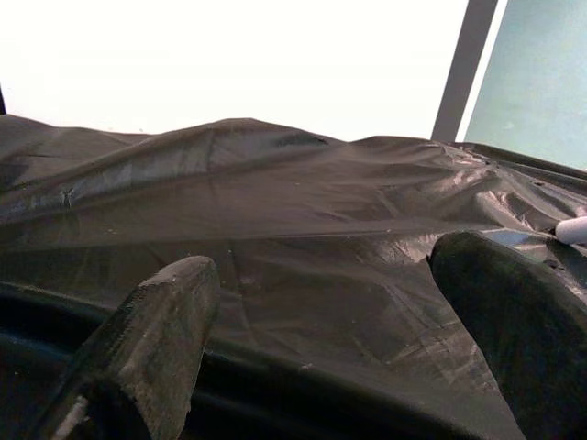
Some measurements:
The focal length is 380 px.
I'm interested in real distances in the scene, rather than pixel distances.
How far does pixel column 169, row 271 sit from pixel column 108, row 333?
2.1 centimetres
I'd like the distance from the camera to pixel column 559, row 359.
6.3 centimetres
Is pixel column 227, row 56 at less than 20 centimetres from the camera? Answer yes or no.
no
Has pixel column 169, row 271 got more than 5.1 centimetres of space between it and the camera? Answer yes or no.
yes
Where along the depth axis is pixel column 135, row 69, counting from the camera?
49.1 centimetres
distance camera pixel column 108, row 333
6.3 centimetres
